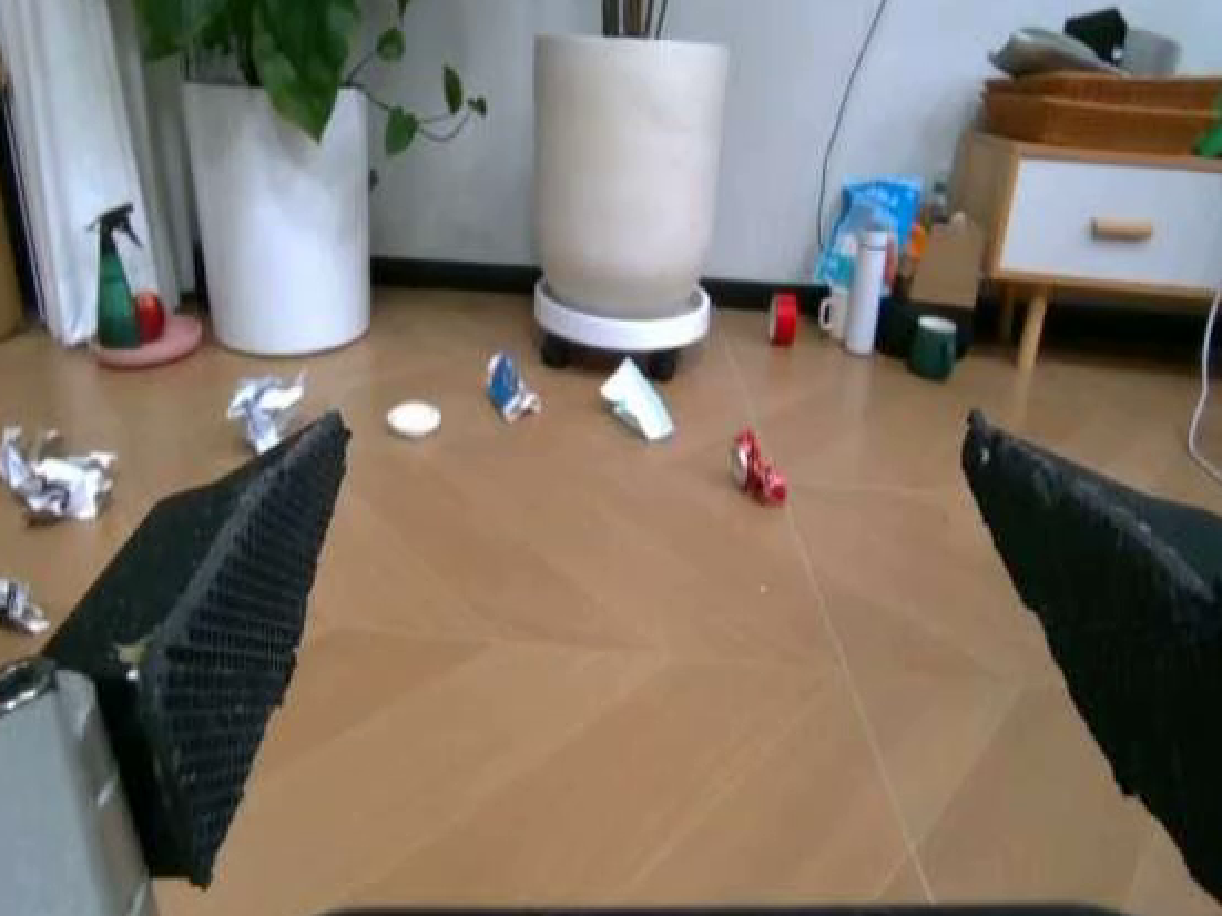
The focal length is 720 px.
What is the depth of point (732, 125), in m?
1.86
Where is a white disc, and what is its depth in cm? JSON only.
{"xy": [411, 415], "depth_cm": 127.1}
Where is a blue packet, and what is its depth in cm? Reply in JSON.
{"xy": [508, 384], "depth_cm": 135.3}
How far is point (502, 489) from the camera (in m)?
1.13
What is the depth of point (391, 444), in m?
1.23
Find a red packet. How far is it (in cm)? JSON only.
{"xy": [761, 466], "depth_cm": 112.8}
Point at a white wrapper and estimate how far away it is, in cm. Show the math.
Location: (635, 398)
Edge pixels: (612, 375), (665, 438)
Size in the image = sqrt((665 - 612)^2 + (438 - 375)^2) = 82 px
True size: about 15.0 cm
Distance from the camera = focal length * true size / size in the image = 720 * 15.0 / 82 = 131.7 cm
